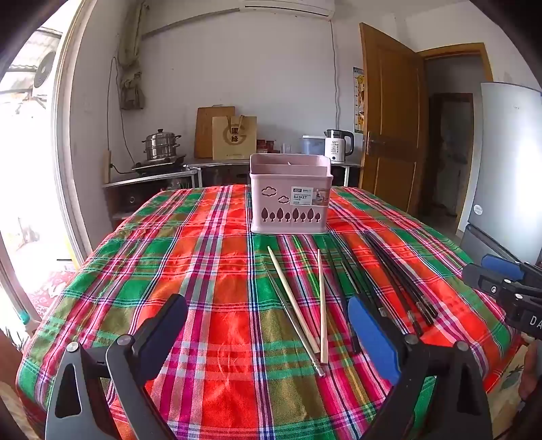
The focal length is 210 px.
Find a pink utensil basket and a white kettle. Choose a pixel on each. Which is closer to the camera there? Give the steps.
Pink utensil basket: pixel (290, 196), depth ≈ 35.7 cm
White kettle: pixel (338, 147), depth ≈ 124.9 cm
Depths: 35.7 < 124.9
Answer: pink utensil basket
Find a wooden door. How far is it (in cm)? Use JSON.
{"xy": [390, 135], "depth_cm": 126.8}
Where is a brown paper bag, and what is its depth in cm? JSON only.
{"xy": [234, 137], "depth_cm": 131.1}
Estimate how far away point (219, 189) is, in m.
0.660
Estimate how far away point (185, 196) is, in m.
0.598
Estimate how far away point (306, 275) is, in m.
0.272
